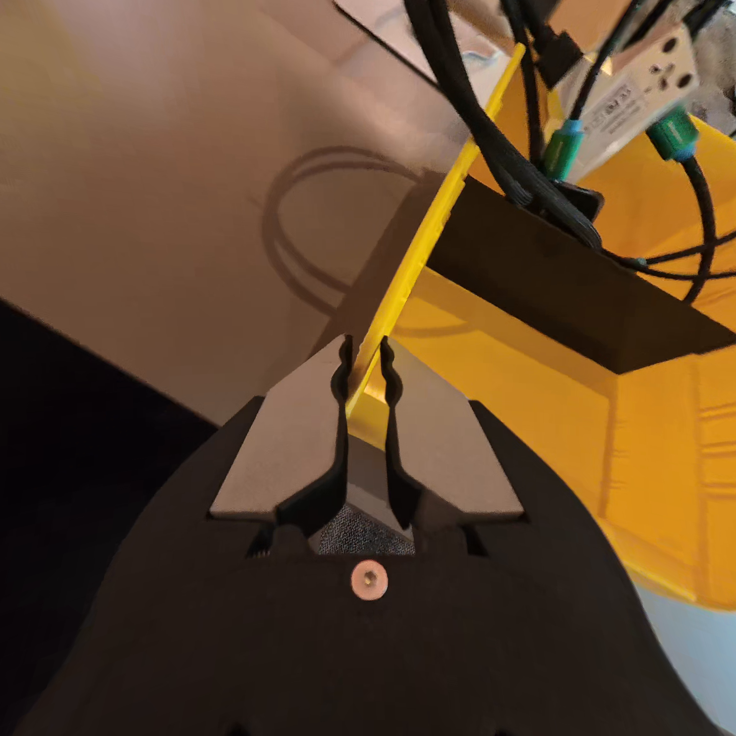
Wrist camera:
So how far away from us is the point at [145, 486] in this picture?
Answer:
Approximately 0.213 m.
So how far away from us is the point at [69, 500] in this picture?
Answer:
Approximately 0.201 m.
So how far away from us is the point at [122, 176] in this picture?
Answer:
Approximately 0.213 m.
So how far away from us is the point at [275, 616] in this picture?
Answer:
Approximately 0.045 m.
